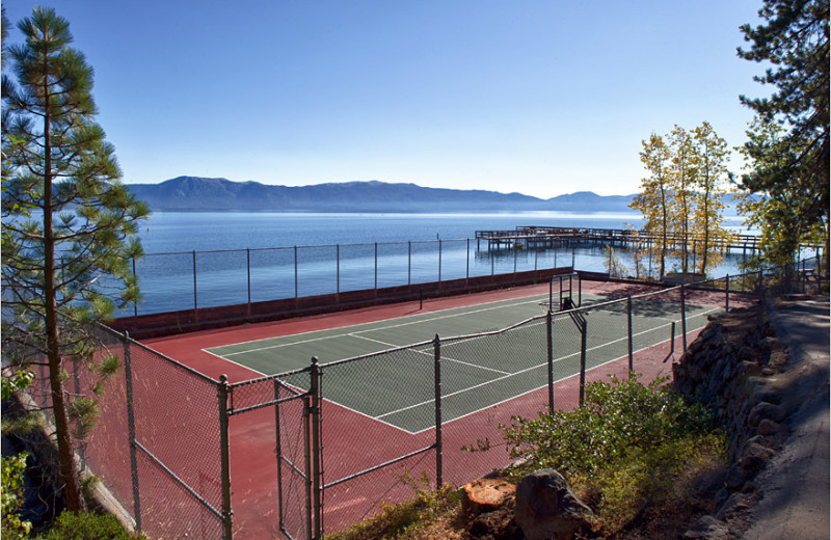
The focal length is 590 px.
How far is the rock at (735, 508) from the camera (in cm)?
507.0
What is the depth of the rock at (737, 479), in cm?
569.5
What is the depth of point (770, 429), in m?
6.520
